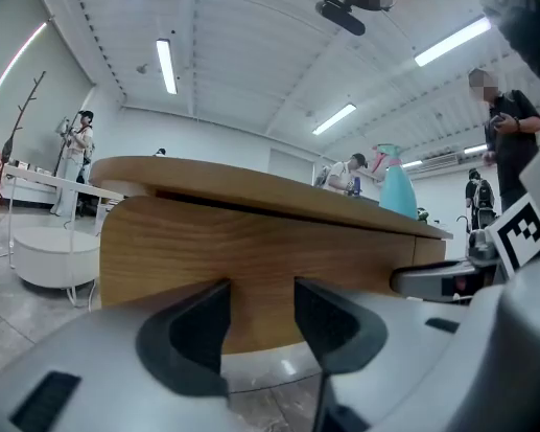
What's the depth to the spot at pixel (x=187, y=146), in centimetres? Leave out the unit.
301.3
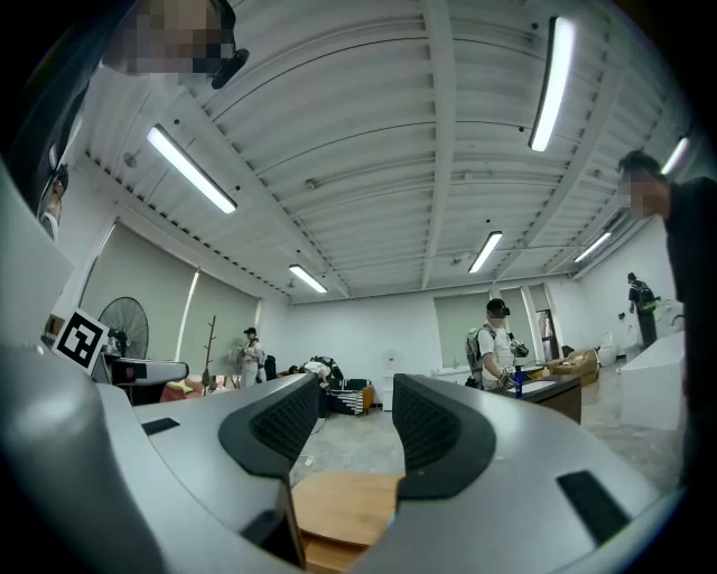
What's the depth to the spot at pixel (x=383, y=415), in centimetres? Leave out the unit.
269.2
